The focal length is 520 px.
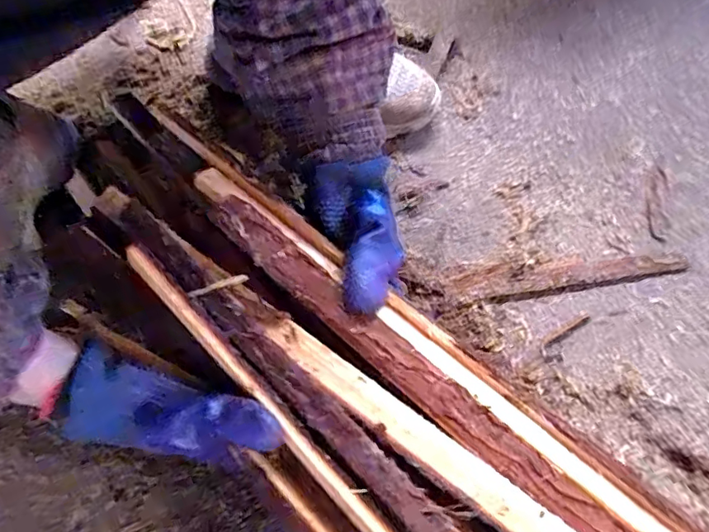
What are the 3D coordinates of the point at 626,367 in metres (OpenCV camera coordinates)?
(0.213, 0.079, 0.406)

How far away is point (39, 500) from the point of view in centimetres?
37.8

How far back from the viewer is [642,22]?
56.3 centimetres

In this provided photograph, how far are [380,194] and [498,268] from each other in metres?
0.140

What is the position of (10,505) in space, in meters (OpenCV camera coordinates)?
(-0.249, 0.173, 0.377)

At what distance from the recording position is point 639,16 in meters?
0.565

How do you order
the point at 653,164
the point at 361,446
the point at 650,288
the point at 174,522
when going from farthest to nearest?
1. the point at 653,164
2. the point at 650,288
3. the point at 174,522
4. the point at 361,446

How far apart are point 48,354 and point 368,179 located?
0.227 meters

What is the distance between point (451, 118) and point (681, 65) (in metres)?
0.246

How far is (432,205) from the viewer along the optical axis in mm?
469

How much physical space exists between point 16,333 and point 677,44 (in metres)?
0.639

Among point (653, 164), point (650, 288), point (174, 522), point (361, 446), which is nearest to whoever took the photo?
point (361, 446)

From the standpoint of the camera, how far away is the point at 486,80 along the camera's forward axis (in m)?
0.526

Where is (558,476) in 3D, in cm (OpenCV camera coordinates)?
(11.7, 12.1, 29.8)

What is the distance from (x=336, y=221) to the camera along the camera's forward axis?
1.161ft

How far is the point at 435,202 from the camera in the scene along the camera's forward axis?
47.0 cm

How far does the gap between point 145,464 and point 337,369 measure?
18.1 centimetres

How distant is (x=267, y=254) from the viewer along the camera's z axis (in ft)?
1.020

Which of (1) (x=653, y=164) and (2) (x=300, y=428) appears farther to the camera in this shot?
(1) (x=653, y=164)

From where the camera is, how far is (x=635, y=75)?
0.524 m

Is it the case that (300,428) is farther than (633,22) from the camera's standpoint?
No

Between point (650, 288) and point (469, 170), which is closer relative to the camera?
point (650, 288)

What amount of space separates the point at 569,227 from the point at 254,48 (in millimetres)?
303
